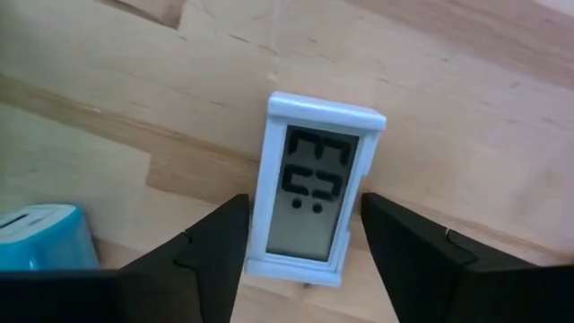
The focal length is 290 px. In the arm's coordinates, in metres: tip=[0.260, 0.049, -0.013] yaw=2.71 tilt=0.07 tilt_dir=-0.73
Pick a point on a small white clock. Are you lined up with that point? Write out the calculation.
Small white clock: at (309, 192)
Going straight down, the gripper lands at: (313, 209)
Offset right in the picture ≈ -0.002 m
Offset up in the picture ≈ 0.012 m
Picture right, in the arm's axes = (cos(yaw), sin(yaw)) = (cos(2.71), sin(2.71)) = (-0.908, 0.418)
Picture up, in the arm's axes = (-sin(yaw), cos(yaw)) = (-0.418, -0.908)
Move = offset right × picture right + offset up × picture up = -0.002 × (-0.908, 0.418) + 0.012 × (-0.418, -0.908) = (-0.003, -0.012) m
Goal = tip + move = (0.260, 0.049) + (-0.003, -0.012) = (0.257, 0.037) m
Distance to move = √((-0.003)² + (-0.012)²) = 0.012 m
Lined up (within 0.02 m)? 0.012 < 0.02, so yes
